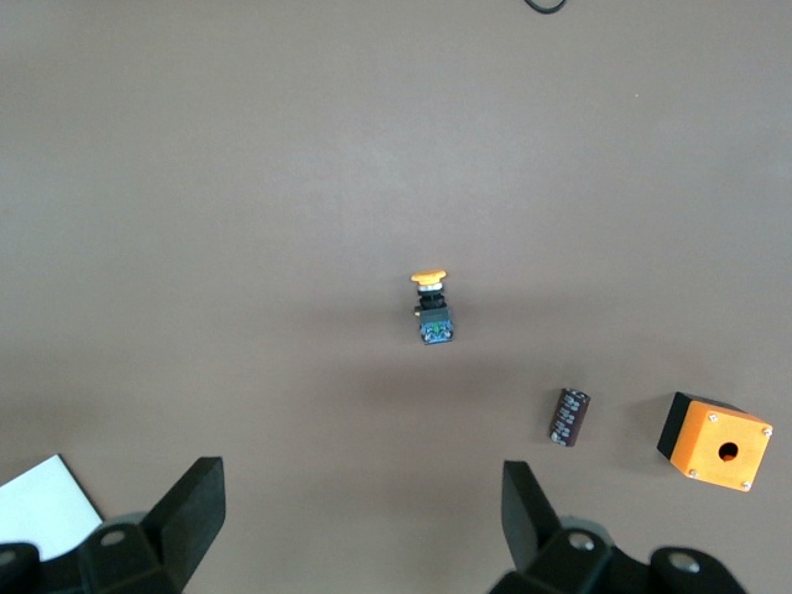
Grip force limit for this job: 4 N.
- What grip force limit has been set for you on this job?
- The grip force limit is 4 N.
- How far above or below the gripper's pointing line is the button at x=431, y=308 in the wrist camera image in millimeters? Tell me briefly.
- 6 millimeters up.
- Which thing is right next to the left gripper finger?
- A flat white object
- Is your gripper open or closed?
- The gripper is open.
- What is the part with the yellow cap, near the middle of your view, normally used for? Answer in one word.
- Switching
